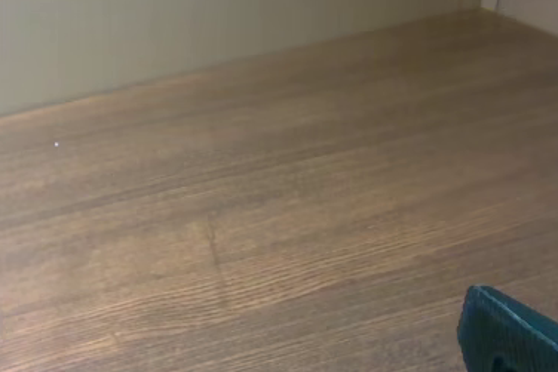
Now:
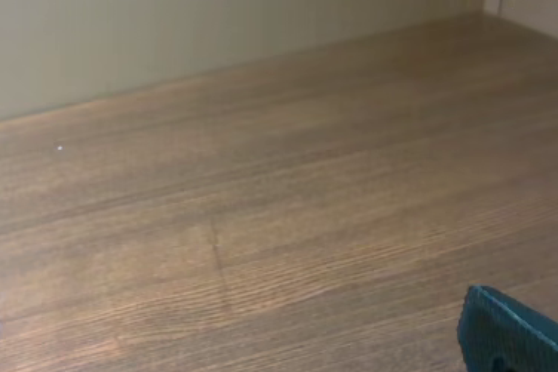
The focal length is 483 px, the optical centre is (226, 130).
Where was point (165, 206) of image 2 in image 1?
[162, 203]
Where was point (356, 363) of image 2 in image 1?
[354, 359]
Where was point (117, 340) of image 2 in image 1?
[114, 336]
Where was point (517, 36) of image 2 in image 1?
[514, 32]
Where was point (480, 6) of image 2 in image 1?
[477, 2]
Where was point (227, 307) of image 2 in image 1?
[225, 303]
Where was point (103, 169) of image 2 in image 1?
[100, 166]
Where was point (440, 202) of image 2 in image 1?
[437, 198]
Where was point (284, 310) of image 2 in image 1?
[281, 306]
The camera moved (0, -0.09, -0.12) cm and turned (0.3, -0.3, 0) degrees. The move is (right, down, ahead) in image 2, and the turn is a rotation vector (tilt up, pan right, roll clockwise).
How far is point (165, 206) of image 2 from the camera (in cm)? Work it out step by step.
Same point in image 1: (162, 203)
Lens distortion: small
Without the rotation = (162, 203) rotated by (-0.3, 0.3, 0) degrees = (165, 206)
Parallax in x = 165 - 165 = 0 px, too small to triangulate
Depth by eye ≈ 41.5 cm
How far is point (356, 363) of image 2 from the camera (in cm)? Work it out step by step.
Same point in image 1: (354, 359)
Lens distortion: small
Without the rotation = (354, 359) rotated by (-0.3, 0.3, 0) degrees = (357, 362)
Parallax in x = 357 - 356 = 1 px, too small to triangulate
Depth by eye ≈ 27.1 cm
